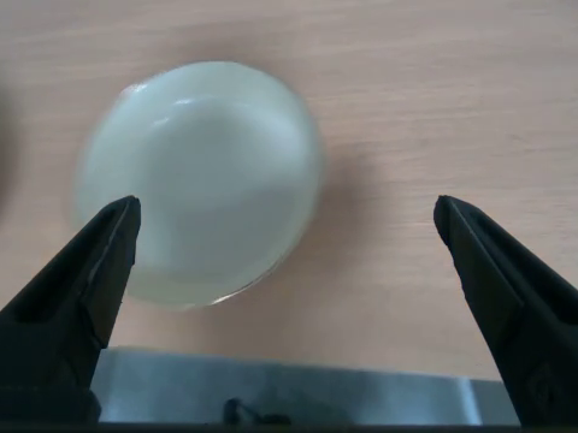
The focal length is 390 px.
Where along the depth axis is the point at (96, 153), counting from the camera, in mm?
270mm

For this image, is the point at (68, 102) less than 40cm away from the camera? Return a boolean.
True

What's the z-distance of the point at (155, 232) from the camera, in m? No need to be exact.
0.24m

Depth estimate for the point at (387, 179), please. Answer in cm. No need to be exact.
23cm

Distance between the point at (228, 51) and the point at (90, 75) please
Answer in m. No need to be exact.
0.12m

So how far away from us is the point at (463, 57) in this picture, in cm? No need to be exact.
25cm

